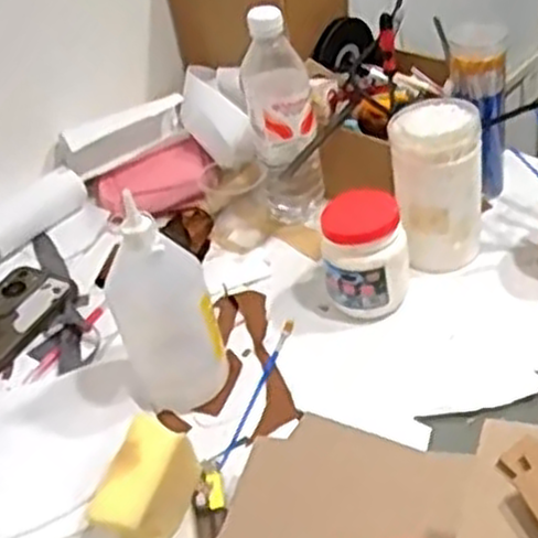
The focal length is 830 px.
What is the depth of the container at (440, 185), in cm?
80.6
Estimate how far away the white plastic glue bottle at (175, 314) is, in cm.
67.8
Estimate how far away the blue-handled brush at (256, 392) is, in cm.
72.1
